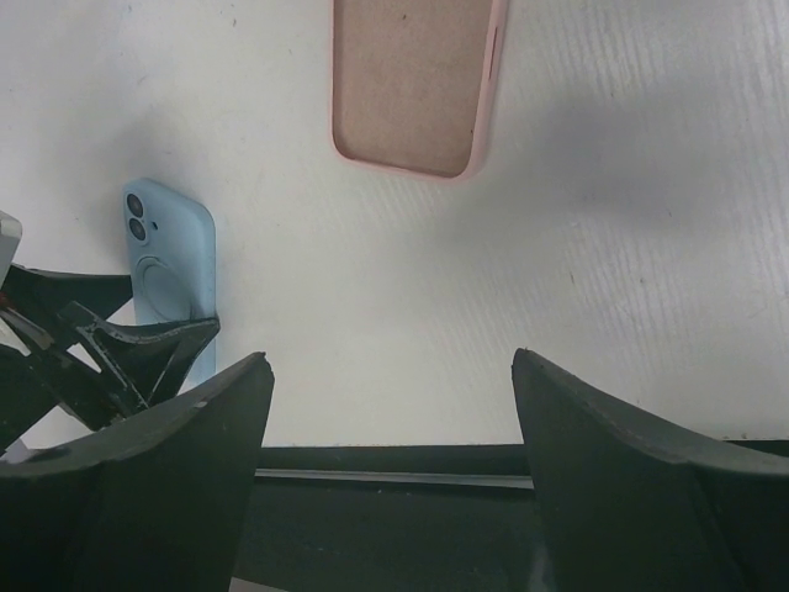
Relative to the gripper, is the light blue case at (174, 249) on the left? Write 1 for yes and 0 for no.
1

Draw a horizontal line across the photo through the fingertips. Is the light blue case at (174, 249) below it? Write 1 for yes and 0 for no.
0.

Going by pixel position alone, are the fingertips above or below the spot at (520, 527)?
The fingertips appear above the spot at (520, 527) in the picture.

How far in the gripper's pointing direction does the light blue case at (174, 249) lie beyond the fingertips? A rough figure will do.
Roughly 0.15 meters ahead of the tips.

